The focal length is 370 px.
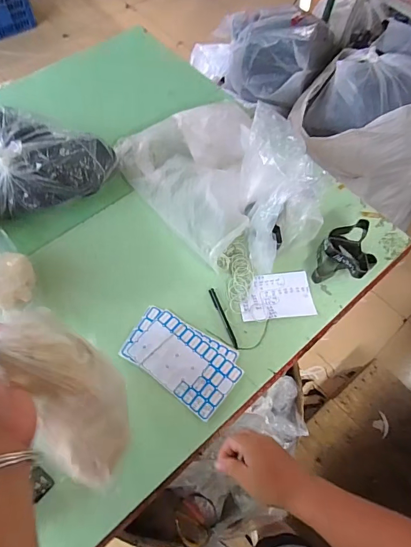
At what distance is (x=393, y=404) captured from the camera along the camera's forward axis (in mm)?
1295

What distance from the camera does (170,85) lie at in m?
1.025

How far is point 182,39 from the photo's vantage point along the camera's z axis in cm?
222.3

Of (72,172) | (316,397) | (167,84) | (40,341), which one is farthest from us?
(316,397)

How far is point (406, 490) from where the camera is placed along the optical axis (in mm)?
1240

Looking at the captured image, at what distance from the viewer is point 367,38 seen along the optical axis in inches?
61.27

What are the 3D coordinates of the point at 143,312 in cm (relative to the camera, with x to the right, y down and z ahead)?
(-12.8, 8.1, 75.4)

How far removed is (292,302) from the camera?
785mm

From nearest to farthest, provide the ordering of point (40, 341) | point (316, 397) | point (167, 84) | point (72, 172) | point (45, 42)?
point (40, 341)
point (72, 172)
point (167, 84)
point (316, 397)
point (45, 42)

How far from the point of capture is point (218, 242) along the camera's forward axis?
74.3 centimetres

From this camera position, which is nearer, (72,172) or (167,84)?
(72,172)

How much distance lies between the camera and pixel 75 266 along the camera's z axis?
79.4 centimetres

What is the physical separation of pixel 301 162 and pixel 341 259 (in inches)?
8.80

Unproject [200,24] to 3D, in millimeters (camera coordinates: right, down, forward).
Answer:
(-31, -1501, 2283)

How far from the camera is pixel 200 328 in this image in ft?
2.445

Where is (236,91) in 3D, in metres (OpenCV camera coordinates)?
(0.134, -0.806, 1.672)

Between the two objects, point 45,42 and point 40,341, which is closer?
point 40,341

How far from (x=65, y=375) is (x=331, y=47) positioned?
5.403ft

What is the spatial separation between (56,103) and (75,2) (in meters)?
1.754

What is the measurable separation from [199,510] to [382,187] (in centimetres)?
130.0

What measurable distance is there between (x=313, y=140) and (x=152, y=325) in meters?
1.018

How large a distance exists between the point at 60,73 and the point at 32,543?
1052mm

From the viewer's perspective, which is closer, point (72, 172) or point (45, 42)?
point (72, 172)
